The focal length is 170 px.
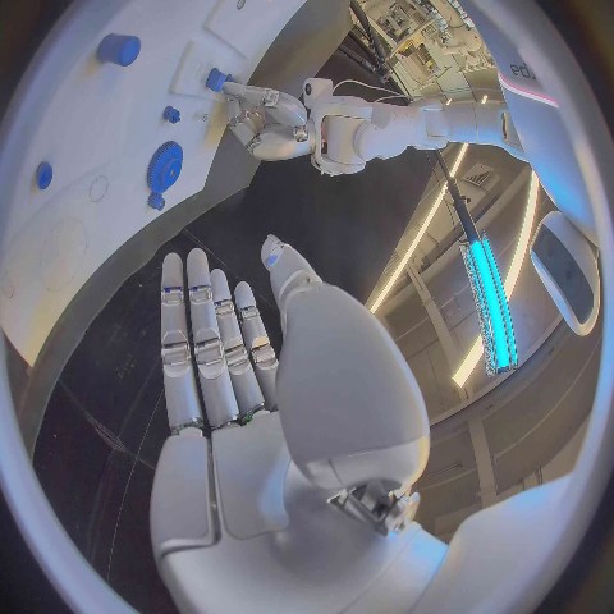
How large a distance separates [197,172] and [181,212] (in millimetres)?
84

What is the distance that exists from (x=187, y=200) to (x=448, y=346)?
2.143 meters

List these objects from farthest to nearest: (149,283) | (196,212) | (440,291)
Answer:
(440,291)
(149,283)
(196,212)

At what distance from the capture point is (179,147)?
0.164 meters

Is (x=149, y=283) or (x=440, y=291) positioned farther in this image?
(x=440, y=291)

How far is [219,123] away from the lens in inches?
8.57

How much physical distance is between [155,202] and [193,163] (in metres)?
0.105

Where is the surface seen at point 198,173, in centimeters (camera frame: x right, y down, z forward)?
(-20.6, -21.5, 27.2)

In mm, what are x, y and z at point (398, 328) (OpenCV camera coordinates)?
(1467, 265, 2356)

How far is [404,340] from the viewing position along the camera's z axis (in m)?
2.238

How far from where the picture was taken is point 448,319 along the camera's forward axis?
5.974ft

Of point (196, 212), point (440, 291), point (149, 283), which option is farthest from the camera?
point (440, 291)

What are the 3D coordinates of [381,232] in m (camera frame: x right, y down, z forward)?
(0.542, -0.400, 1.047)

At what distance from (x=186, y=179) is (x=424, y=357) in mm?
2625

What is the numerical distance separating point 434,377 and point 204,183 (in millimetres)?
2583

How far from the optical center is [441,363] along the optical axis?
5.608ft

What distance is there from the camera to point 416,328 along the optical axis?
83.83 inches

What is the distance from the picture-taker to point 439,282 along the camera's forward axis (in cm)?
204.2

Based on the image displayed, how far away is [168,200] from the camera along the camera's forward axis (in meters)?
0.226

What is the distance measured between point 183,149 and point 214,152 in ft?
0.359

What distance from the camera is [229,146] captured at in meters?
0.316
